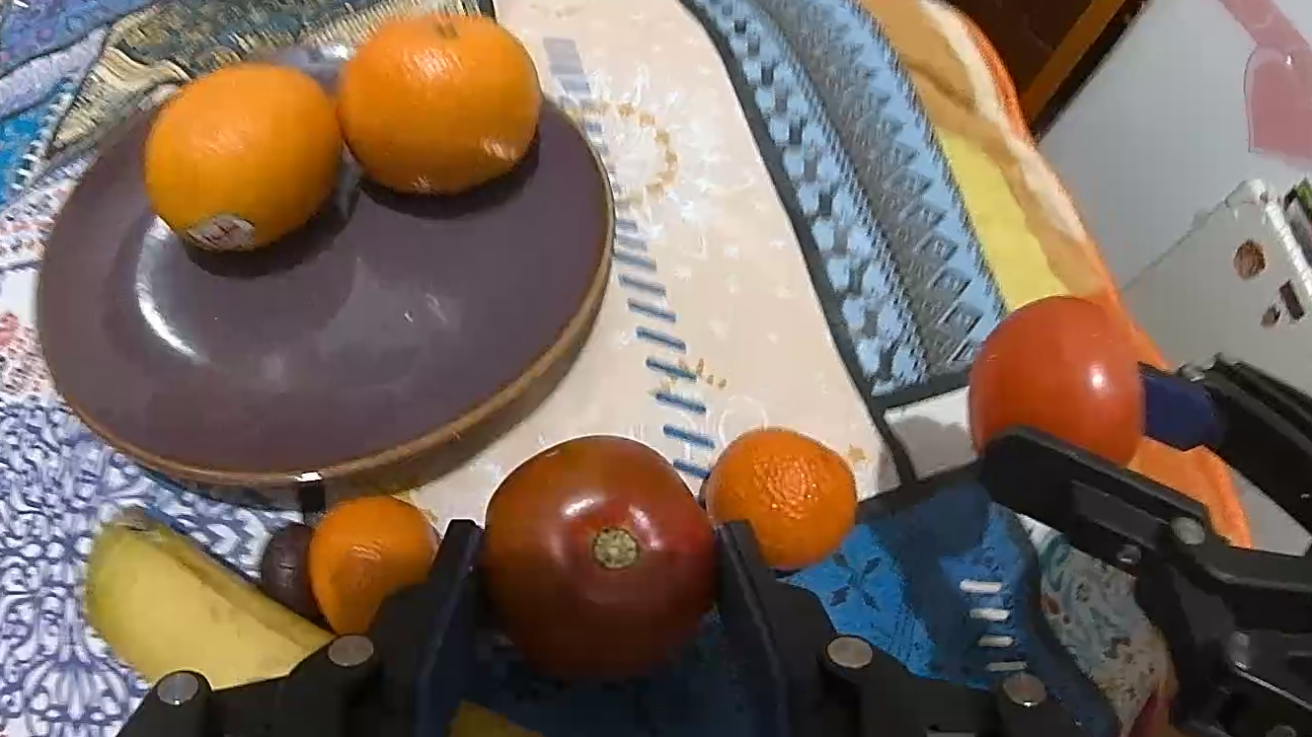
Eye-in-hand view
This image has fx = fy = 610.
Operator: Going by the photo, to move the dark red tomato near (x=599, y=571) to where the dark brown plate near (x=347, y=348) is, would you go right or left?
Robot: left
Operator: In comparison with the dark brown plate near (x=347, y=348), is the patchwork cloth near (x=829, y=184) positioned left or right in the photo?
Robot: right
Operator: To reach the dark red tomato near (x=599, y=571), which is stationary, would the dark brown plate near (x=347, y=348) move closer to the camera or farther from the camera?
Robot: closer
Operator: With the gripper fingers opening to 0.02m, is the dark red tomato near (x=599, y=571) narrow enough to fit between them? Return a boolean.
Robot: False
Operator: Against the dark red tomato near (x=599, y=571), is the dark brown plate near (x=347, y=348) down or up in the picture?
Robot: up
